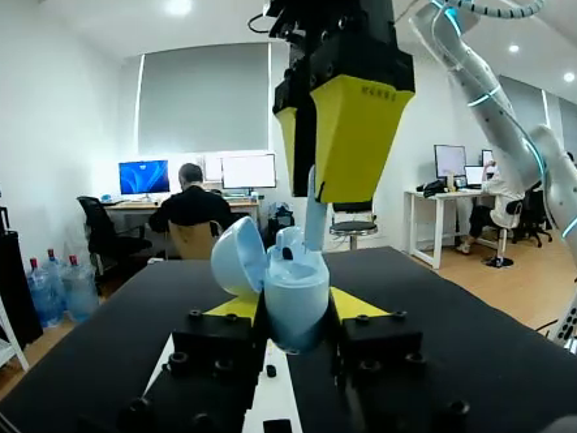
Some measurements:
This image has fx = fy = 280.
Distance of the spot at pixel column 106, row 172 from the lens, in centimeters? 248.6cm
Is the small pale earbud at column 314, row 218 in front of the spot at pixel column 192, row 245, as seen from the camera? Yes
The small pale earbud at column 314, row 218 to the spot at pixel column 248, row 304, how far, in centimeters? 4.1cm
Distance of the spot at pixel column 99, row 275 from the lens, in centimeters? 216.0cm
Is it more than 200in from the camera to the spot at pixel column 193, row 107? No
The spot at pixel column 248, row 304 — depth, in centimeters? 10.0cm
